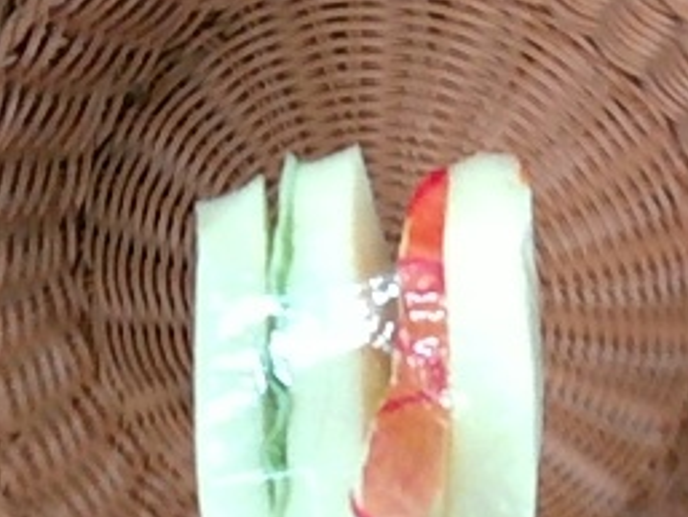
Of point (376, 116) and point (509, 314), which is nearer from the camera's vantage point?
point (509, 314)

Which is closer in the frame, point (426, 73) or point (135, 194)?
point (426, 73)

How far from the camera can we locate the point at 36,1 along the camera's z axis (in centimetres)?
31.1

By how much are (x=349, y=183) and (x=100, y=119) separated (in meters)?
0.23

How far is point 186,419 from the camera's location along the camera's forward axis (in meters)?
0.38

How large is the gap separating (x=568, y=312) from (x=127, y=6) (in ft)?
0.54

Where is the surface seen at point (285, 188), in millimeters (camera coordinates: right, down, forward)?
(-7, -9, 139)

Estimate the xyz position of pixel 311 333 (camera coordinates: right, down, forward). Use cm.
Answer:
(-0.4, 0.9, 12.8)

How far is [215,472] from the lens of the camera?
127mm

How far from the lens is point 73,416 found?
1.234 feet

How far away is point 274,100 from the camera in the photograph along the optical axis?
342mm

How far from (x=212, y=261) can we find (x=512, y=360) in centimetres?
4.0

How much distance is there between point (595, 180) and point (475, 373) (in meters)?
0.21

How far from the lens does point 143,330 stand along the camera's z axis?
373mm

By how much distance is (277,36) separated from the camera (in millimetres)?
338

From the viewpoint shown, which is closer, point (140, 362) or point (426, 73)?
point (426, 73)

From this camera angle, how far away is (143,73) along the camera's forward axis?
350 mm

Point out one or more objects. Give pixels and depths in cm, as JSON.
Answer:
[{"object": "sandwich", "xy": [370, 440], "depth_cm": 12.3}, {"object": "empty basket", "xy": [667, 175], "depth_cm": 32.2}]
